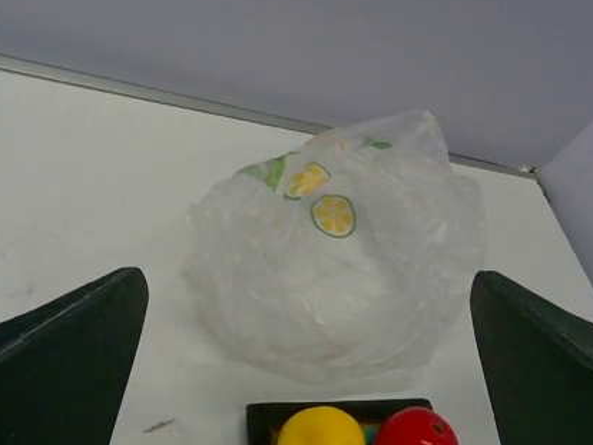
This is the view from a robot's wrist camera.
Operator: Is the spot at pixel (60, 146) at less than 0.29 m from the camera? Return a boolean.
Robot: false
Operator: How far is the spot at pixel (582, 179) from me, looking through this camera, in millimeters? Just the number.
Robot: 940
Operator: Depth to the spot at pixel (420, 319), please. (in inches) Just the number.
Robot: 27
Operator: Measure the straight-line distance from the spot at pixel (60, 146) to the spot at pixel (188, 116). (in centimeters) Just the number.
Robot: 18
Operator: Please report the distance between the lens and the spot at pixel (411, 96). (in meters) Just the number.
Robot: 0.82
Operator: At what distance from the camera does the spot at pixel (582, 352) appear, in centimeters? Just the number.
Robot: 8
